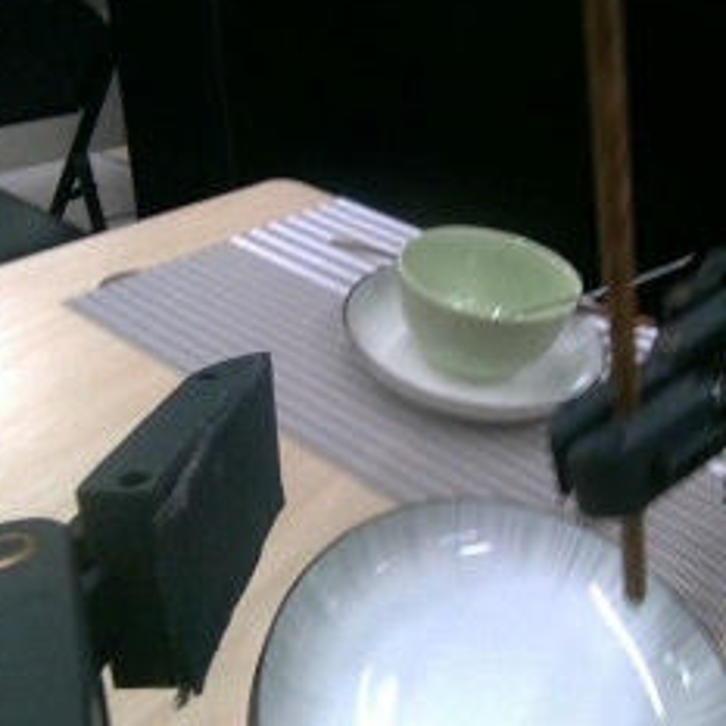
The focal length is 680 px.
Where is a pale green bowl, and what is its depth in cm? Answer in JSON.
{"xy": [487, 285], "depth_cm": 49.0}
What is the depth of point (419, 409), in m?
0.426
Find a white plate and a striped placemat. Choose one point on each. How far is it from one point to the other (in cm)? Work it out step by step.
White plate: pixel (459, 621), depth ~ 28.9 cm
Striped placemat: pixel (247, 297), depth ~ 50.1 cm
Offset in the image plane ~ 21.7 cm
Depth offset = 50.1 - 28.9 = 21.2 cm
Straight-line distance = sqrt(offset in the image plane**2 + depth offset**2) = sqrt(21.7**2 + 21.2**2) = 30.3 cm
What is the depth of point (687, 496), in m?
0.401
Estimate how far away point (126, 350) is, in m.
0.427
